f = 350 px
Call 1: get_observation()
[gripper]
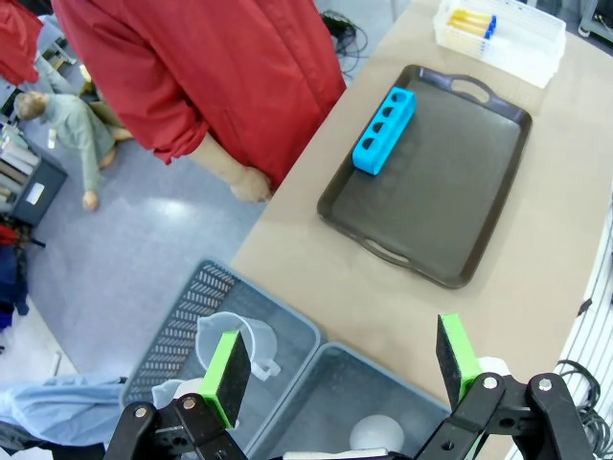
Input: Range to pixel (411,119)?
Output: 635 millimeters
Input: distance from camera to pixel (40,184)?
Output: 2017 millimeters
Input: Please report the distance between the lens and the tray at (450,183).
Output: 580 millimeters
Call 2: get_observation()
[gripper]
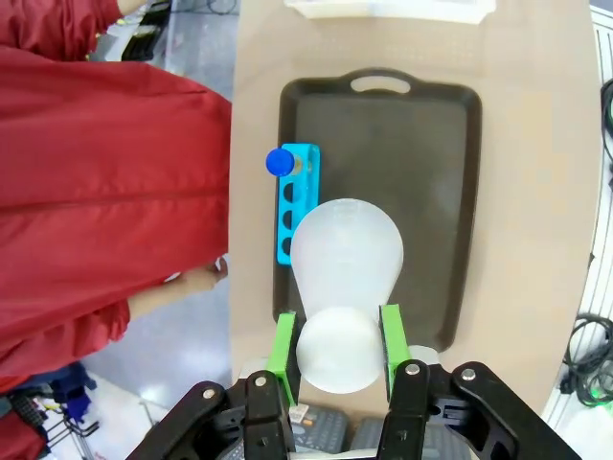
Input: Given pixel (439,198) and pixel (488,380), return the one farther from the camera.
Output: pixel (439,198)
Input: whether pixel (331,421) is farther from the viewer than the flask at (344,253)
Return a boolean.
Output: true
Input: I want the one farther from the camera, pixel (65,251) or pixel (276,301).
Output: pixel (276,301)
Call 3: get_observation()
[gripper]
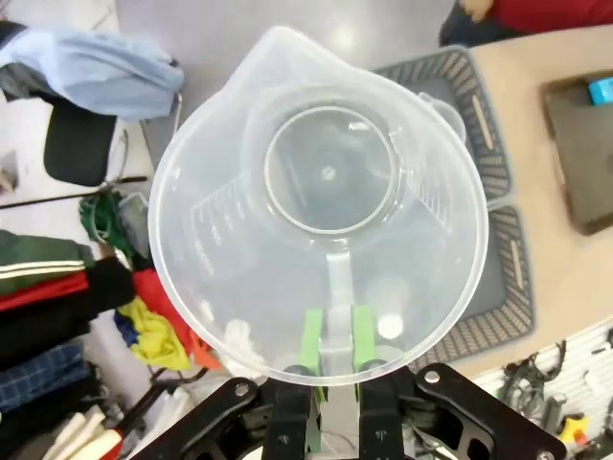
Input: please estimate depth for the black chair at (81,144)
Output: 1178 millimeters
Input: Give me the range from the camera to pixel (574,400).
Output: 715 millimeters
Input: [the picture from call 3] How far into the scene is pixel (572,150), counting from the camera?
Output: 492 millimeters
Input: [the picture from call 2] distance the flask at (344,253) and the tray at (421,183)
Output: 328 millimeters
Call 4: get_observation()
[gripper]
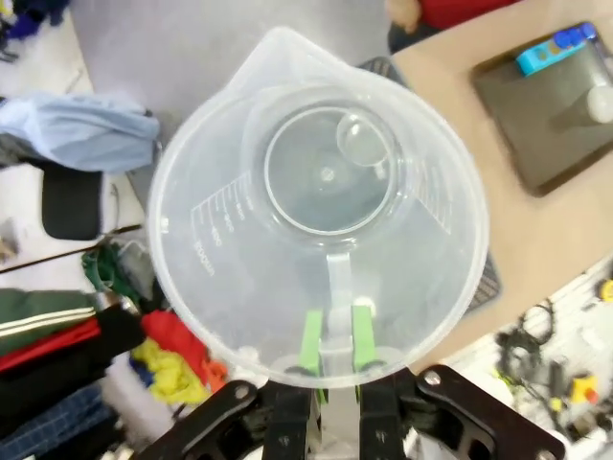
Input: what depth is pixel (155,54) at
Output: 1581 millimeters
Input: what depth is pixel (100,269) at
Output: 1541 millimeters
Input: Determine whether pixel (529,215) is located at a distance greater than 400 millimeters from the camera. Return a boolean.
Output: true
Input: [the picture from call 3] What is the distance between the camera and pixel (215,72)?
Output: 1472 millimeters
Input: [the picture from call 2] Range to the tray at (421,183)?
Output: 474 millimeters
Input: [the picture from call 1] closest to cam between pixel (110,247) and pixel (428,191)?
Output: pixel (428,191)
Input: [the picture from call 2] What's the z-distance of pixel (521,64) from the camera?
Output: 400 millimeters
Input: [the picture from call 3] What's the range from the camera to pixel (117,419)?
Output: 1992 millimeters
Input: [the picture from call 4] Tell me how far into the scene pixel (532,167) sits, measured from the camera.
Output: 590 millimeters
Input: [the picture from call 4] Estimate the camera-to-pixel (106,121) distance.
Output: 1166 millimeters
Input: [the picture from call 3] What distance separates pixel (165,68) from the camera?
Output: 1229 millimeters
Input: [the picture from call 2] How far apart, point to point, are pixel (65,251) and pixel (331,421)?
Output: 498 millimeters
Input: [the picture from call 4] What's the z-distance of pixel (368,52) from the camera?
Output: 1441 millimeters
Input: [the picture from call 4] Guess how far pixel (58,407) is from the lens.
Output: 785 millimeters
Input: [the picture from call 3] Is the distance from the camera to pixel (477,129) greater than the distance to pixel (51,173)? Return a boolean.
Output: false
